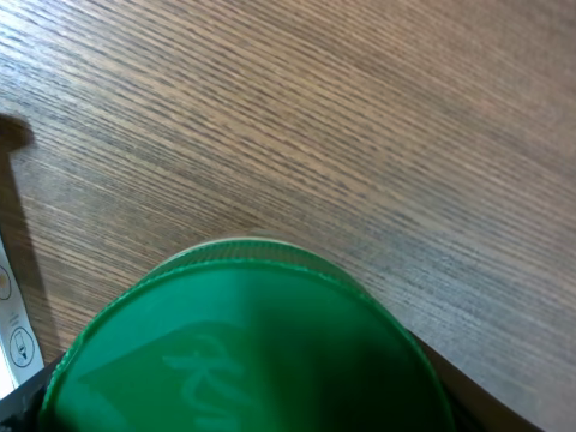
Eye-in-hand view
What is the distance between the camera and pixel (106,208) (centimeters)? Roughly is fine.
15 centimeters

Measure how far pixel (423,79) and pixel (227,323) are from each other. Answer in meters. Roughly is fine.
0.14 meters

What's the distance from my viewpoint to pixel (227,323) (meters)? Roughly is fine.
0.06 meters

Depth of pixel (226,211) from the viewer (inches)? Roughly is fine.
6 inches

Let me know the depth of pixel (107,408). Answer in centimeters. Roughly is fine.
6 centimeters

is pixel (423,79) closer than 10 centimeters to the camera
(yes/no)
no

